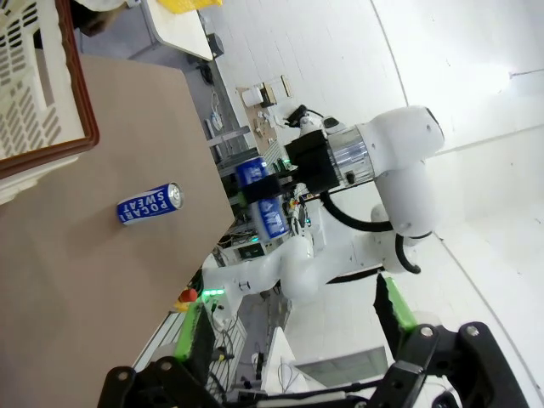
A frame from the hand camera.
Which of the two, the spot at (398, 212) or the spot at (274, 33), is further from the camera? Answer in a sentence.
In terms of distance to the camera, between the spot at (398, 212) and the spot at (274, 33) the larger belongs to the spot at (274, 33).
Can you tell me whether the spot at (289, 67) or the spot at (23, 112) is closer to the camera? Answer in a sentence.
In the comparison between the spot at (289, 67) and the spot at (23, 112), the closer to the camera is the spot at (23, 112).
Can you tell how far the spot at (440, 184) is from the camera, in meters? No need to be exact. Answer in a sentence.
In camera coordinates, the spot at (440, 184) has a depth of 4.2 m.
